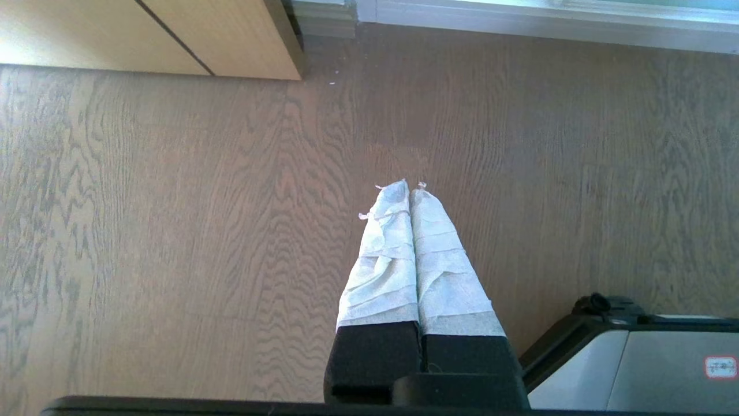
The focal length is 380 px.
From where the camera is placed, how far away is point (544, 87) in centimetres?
68.4

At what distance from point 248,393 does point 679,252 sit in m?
0.801

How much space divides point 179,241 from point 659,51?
94.0 centimetres

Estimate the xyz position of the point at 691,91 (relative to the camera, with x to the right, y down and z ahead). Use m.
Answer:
(0.581, -0.220, 0.678)

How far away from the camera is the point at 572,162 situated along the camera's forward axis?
0.674 metres

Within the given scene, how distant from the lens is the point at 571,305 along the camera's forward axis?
65.9 cm

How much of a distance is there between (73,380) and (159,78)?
565 mm

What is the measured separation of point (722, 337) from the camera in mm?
396

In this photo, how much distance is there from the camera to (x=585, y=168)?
67.3 cm

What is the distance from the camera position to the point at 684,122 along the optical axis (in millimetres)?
675

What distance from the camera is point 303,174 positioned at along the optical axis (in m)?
0.679

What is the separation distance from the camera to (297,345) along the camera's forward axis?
2.156ft

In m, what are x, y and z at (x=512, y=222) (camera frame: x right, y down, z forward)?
(0.253, 0.018, 0.670)

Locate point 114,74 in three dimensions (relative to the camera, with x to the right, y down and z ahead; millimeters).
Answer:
(-478, -257, 692)

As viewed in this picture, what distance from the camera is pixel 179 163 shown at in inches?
26.80

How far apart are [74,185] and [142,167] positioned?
5.19 inches

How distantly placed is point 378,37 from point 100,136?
545 mm

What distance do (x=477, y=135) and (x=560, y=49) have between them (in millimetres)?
224
